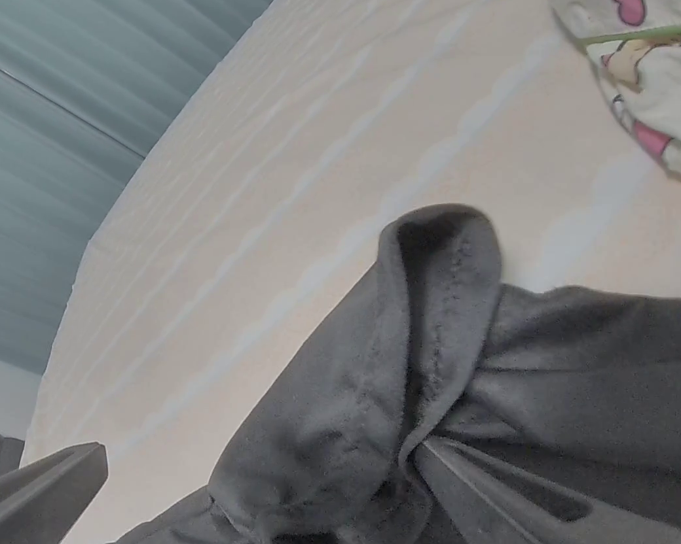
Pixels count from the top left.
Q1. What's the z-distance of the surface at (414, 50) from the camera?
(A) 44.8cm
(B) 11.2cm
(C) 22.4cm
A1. (C)

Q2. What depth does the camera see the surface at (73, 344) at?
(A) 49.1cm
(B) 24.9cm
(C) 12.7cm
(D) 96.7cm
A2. (A)

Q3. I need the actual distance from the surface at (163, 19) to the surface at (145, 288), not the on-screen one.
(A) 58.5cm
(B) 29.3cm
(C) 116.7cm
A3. (C)

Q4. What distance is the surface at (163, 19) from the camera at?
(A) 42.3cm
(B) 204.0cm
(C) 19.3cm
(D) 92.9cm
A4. (D)

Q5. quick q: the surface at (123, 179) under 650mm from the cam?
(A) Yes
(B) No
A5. (B)

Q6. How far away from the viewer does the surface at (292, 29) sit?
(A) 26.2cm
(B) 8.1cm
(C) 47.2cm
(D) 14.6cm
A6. (C)

